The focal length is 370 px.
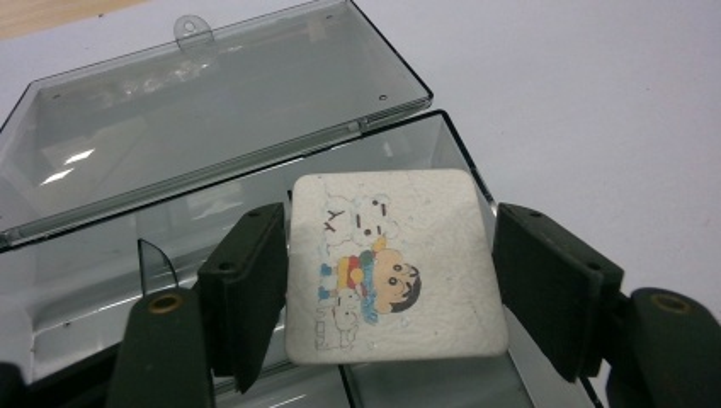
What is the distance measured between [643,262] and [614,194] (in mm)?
31

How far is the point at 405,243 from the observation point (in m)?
0.091

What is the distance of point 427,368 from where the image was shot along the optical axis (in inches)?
5.42

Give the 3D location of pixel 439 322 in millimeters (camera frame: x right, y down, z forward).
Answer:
(18, 27, 83)

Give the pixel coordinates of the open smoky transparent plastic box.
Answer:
(102, 272)

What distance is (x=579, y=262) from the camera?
6.6cm

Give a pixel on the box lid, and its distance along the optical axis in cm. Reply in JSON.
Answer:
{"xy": [204, 111], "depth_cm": 18.4}

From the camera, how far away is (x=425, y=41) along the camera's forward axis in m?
0.206

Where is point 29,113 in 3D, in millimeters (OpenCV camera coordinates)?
(-168, -46, 186)

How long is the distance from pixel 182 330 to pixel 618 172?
18.8 centimetres

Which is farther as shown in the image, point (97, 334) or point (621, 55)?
point (621, 55)

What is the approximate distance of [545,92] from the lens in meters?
0.189

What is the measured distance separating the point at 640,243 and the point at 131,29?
29.2 centimetres

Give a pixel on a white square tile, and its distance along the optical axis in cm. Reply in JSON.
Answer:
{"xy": [395, 264], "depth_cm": 8.9}

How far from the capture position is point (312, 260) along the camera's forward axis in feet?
0.294

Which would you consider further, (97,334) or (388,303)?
(97,334)

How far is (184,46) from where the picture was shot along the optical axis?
20.8 cm

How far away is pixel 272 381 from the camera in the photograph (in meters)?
0.138

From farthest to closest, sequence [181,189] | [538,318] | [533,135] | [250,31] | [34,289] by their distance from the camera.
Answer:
[250,31] > [533,135] > [34,289] > [181,189] > [538,318]

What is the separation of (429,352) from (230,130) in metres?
0.140
